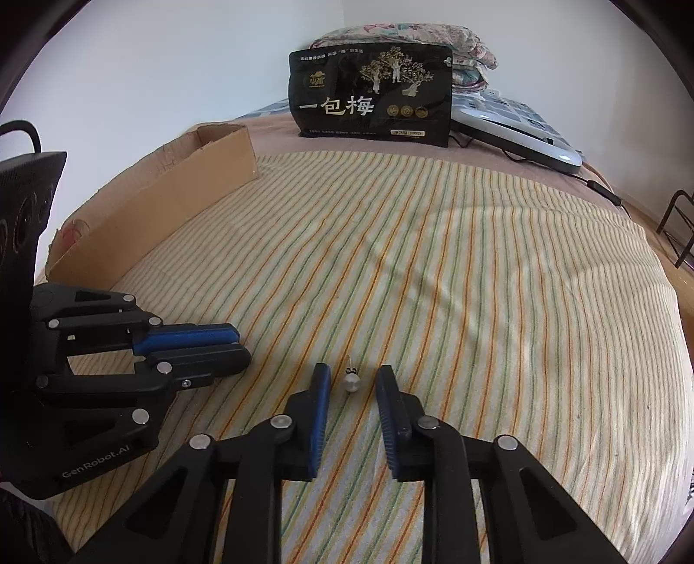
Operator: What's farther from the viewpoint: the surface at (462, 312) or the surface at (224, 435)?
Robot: The surface at (462, 312).
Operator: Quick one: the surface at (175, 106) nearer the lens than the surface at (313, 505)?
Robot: No.
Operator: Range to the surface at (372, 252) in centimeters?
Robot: Approx. 17.1 cm.
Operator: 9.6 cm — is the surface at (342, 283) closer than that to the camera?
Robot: No.
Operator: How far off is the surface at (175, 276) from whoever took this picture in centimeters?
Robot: Approx. 17.7 cm.
